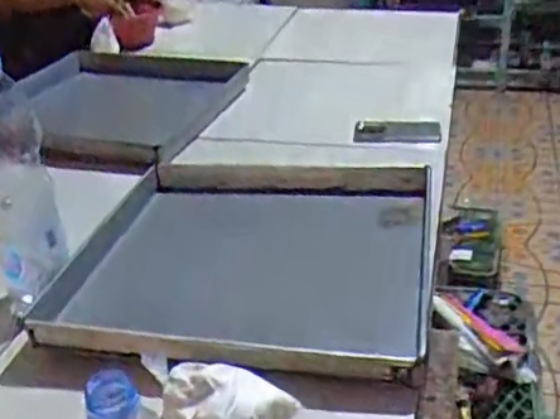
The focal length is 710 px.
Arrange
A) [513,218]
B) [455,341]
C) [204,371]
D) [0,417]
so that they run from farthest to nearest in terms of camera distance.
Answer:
1. [513,218]
2. [455,341]
3. [0,417]
4. [204,371]

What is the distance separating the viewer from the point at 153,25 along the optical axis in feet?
6.699

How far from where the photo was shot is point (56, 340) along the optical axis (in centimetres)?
81.3

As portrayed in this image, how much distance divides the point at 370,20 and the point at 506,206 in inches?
41.89

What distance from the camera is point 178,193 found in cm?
122.6

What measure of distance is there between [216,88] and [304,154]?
0.342 m

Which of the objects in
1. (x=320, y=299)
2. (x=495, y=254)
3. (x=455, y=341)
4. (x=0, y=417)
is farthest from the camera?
(x=495, y=254)

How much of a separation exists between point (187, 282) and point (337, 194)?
0.419m

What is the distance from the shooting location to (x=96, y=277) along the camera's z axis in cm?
138.8

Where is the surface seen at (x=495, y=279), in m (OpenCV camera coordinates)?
(0.739, 0.240, 2.430)

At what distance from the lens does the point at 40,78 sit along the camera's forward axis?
1.732 meters

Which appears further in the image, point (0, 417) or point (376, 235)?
point (376, 235)

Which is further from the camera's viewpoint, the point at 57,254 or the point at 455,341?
the point at 455,341

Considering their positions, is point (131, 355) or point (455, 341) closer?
point (131, 355)

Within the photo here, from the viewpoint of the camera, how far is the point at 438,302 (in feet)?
3.543

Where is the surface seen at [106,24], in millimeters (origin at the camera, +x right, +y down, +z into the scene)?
(-428, -456, 1736)

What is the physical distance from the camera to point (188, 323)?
1.468 metres

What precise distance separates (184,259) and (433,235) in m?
0.512

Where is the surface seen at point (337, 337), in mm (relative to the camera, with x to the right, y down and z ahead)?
(117, 261, 1448)

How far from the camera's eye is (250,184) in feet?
3.856

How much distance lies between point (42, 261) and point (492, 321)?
2.239 ft

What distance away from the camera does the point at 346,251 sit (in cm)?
126.3

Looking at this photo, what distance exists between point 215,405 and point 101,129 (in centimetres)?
126.2
